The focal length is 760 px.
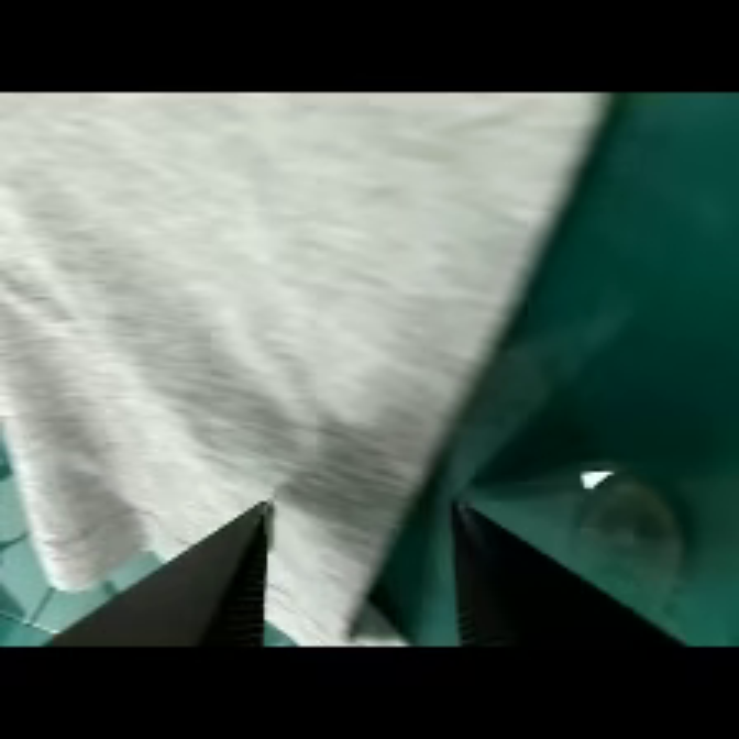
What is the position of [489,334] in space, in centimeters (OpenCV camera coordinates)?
(2.8, -1.2, 12.4)

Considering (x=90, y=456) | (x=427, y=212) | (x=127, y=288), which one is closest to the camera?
(x=427, y=212)

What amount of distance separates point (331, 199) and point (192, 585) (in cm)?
6.6

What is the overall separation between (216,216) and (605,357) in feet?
0.23

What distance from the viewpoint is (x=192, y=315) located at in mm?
158

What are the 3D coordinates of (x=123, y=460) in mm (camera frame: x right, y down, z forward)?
(-56, 14, 216)

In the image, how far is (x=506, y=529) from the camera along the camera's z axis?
15.0 cm

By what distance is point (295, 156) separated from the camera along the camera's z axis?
0.12 metres

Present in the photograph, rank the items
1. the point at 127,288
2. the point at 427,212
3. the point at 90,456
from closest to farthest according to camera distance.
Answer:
the point at 427,212
the point at 127,288
the point at 90,456

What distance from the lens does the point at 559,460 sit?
13.8 centimetres

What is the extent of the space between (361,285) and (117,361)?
7.8cm

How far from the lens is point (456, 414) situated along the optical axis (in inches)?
5.53

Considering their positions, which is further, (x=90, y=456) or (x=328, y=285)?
(x=90, y=456)

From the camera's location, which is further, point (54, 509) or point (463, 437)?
point (54, 509)

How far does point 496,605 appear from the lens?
0.461 ft

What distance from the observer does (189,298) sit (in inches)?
6.10

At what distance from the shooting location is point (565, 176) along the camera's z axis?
4.02 inches

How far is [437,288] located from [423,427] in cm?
3.3

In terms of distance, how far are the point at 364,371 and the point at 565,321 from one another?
4.0 cm

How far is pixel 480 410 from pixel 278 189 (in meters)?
0.05

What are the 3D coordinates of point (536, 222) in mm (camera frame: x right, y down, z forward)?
(31, -27, 108)

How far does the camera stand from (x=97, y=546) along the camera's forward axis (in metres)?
0.25

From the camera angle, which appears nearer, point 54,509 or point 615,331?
point 615,331
